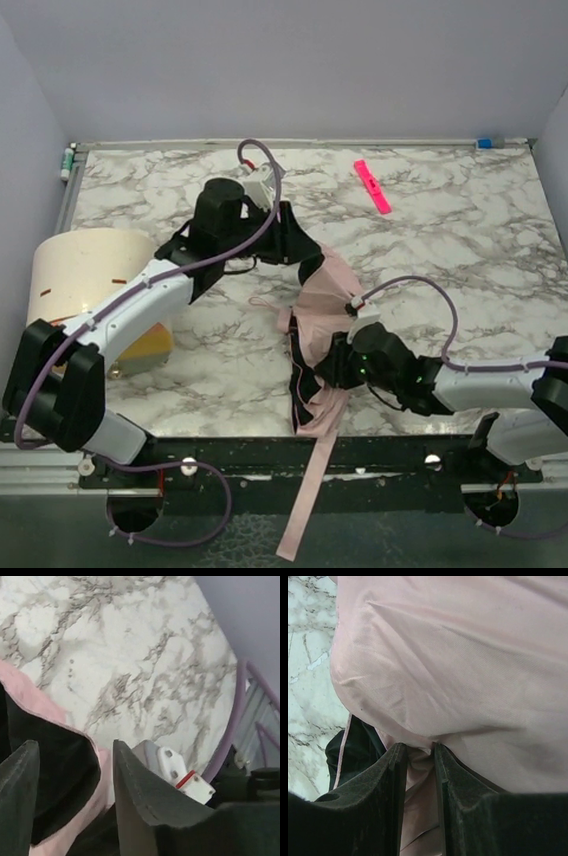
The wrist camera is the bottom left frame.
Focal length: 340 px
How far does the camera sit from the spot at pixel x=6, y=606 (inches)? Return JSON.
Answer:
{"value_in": 13.9}
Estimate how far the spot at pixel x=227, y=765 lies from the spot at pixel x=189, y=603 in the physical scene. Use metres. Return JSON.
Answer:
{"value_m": 0.297}
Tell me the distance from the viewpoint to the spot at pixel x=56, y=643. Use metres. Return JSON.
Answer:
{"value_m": 0.397}
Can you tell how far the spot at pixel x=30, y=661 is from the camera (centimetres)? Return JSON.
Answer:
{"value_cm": 36.6}
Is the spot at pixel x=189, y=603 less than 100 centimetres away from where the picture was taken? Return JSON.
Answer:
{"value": true}
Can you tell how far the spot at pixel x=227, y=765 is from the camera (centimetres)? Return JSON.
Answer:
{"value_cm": 61.3}
